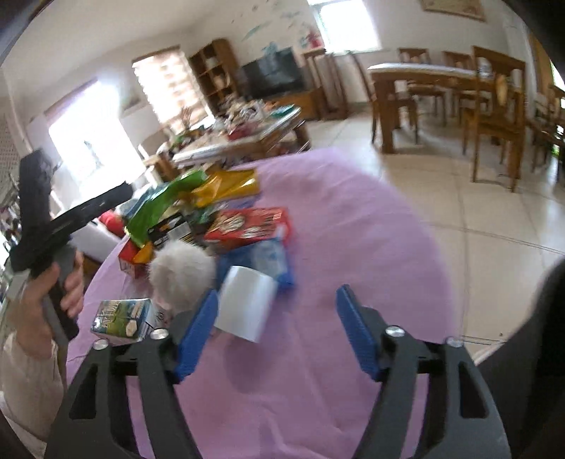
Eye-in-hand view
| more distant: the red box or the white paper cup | The red box. |
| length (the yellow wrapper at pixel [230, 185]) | 5.2 inches. |
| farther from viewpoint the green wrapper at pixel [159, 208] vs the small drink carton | The green wrapper. |
